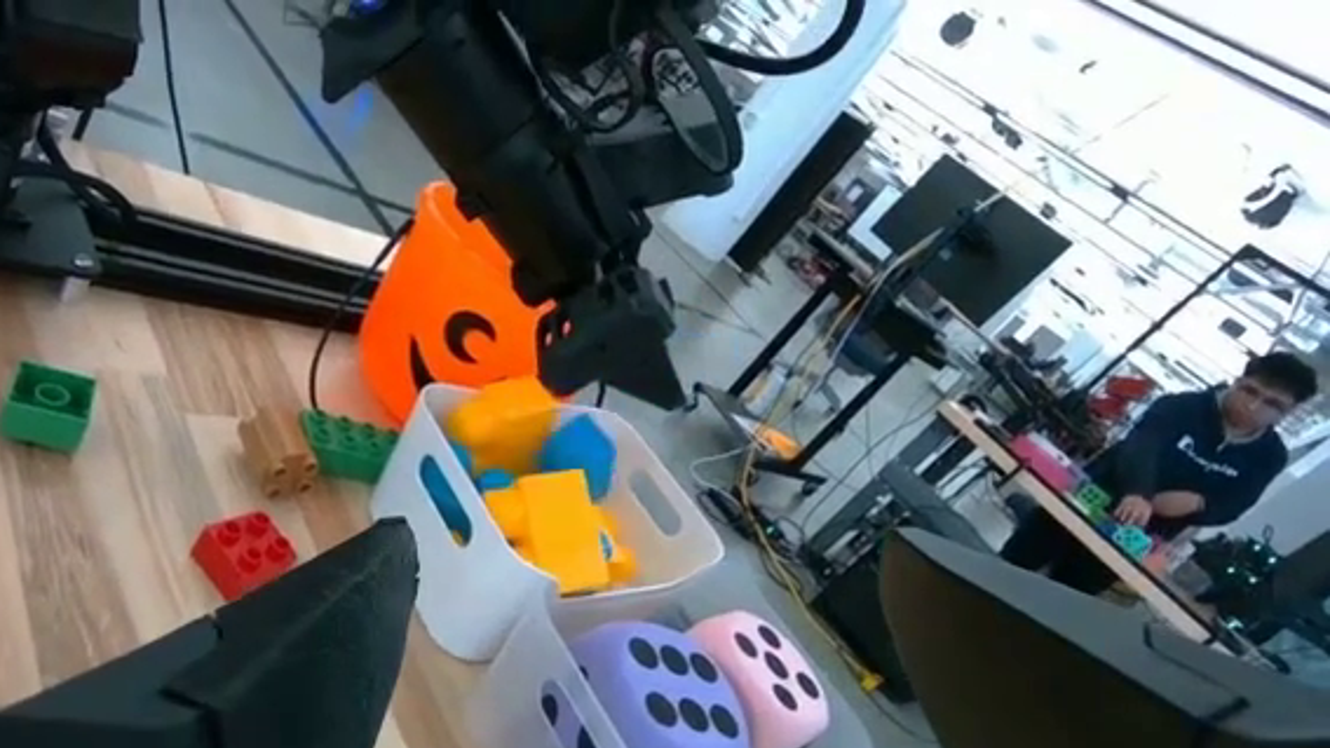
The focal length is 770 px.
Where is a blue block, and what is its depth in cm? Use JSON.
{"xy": [575, 449], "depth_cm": 46.6}
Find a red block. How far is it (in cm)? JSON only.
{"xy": [242, 552], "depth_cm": 34.4}
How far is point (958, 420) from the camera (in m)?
2.874
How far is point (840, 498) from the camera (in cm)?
345.0
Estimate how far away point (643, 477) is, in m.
0.548
